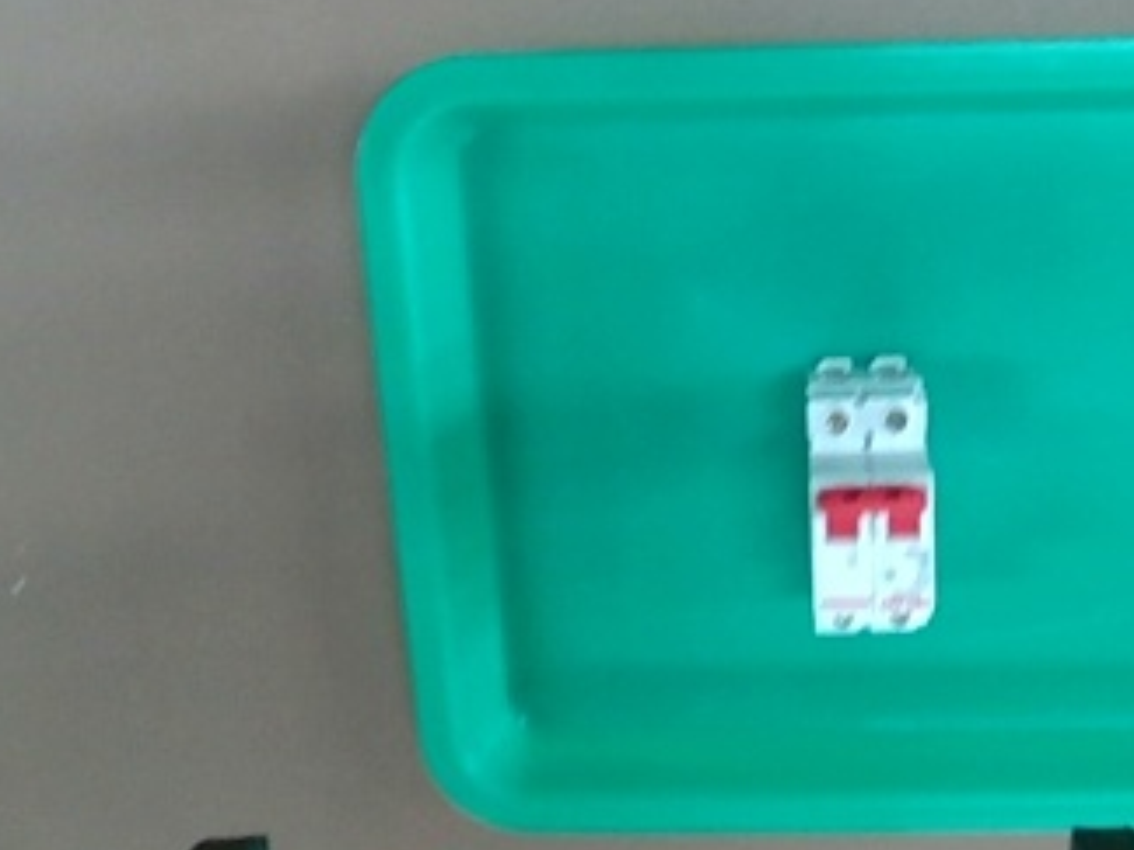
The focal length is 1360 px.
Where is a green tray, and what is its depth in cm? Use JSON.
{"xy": [579, 397], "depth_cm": 45.1}
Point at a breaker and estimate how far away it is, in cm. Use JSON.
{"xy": [866, 501], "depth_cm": 38.5}
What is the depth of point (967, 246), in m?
0.433
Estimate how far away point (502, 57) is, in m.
0.397
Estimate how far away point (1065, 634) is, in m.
0.471
